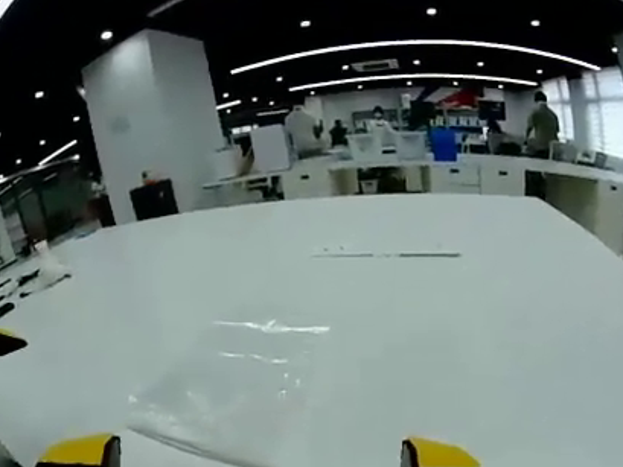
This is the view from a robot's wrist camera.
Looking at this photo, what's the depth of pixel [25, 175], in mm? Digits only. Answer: 3967
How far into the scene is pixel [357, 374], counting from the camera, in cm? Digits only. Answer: 30.4
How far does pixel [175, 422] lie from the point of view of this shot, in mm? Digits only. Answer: 250
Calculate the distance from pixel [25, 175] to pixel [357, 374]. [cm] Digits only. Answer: 634.0
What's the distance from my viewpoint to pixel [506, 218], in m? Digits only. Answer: 0.779
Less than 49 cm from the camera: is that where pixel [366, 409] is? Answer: Yes
